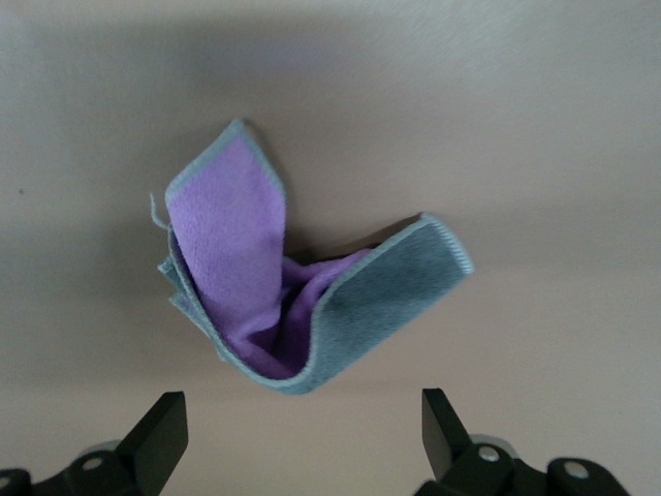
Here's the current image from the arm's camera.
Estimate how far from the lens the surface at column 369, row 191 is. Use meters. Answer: 0.229
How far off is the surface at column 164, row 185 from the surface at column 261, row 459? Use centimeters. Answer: 24.9
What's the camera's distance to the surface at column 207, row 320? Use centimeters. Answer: 22.9
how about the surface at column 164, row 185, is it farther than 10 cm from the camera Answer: Yes
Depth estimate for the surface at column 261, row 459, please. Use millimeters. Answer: 343
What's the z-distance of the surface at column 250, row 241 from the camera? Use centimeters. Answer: 22.5
